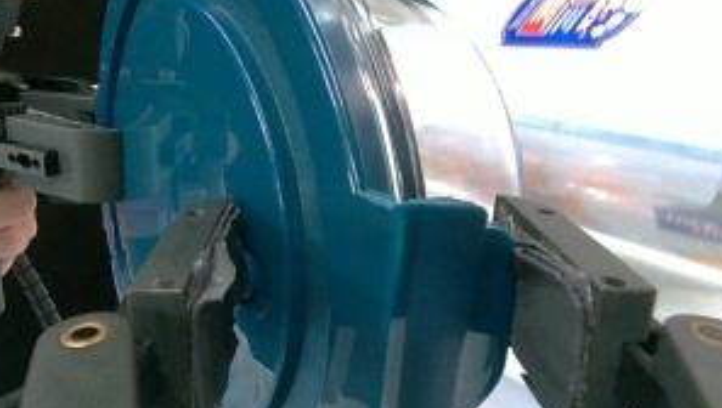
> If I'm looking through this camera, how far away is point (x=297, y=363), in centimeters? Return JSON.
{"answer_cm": 9.1}
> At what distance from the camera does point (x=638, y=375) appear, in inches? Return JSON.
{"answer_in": 2.8}
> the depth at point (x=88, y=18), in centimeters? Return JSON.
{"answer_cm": 100.2}
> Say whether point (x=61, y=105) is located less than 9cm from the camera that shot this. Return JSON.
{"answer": false}
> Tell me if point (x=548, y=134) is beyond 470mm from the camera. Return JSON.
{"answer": false}
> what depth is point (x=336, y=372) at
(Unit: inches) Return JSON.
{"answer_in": 3.1}
